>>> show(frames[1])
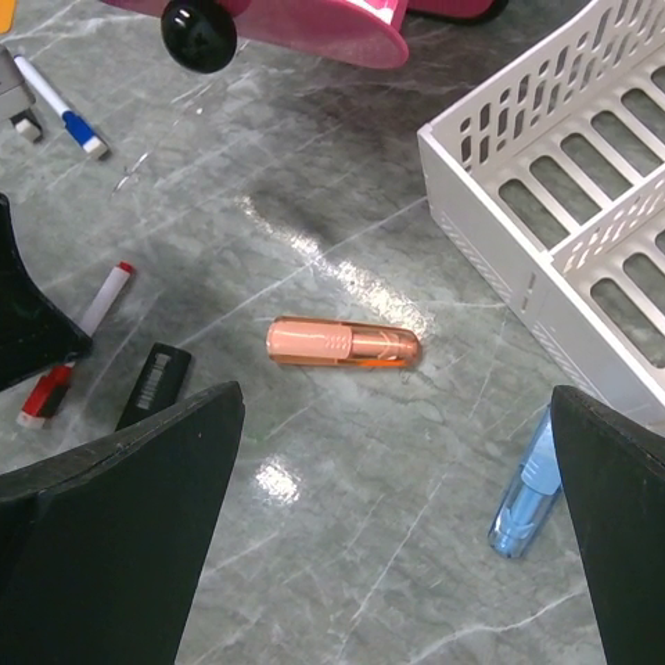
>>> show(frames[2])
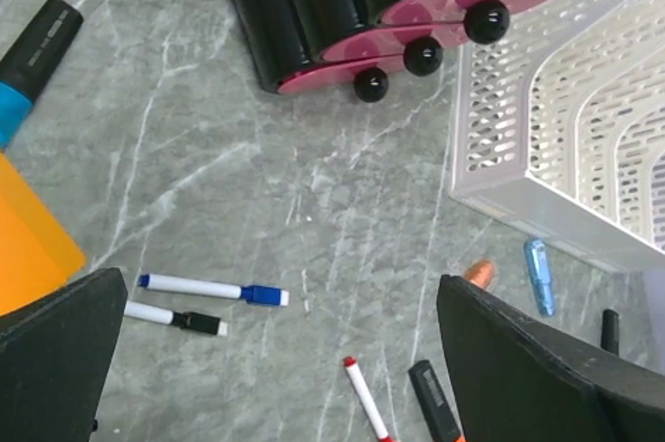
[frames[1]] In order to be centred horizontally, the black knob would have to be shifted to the right.
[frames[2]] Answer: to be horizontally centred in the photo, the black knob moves left.
